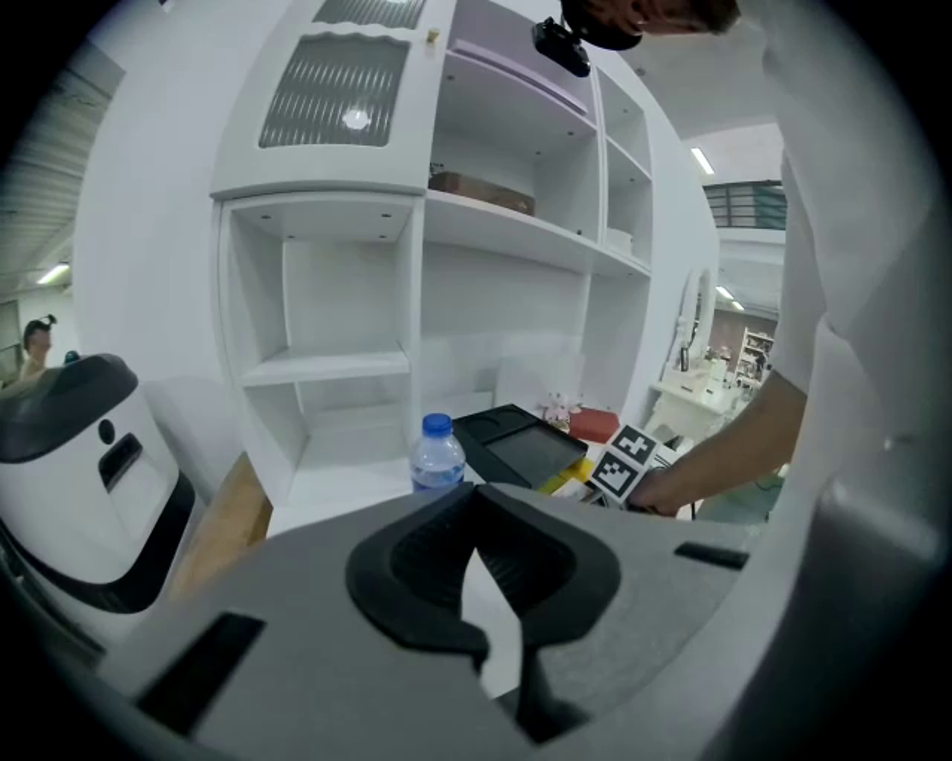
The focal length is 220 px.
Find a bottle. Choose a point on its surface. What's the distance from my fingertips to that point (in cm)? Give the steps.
Where the fingertips would meet: at (491, 479), depth: about 11.0 cm
Bottle: at (435, 454), depth: about 22.9 cm
Ahead = object depth - fingertip depth = 22.9 - 11.0 = 11.9 cm
Right of the fingertips: about -5.1 cm
Down from the fingertips: about 2.9 cm
Straight-line distance = sqrt(ahead^2 + right^2 + down^2) = sqrt(11.9^2 + (-5.1)^2 + 2.9^2) = 13.3 cm
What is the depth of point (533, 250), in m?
0.54
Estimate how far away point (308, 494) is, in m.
0.34
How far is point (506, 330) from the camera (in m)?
0.73
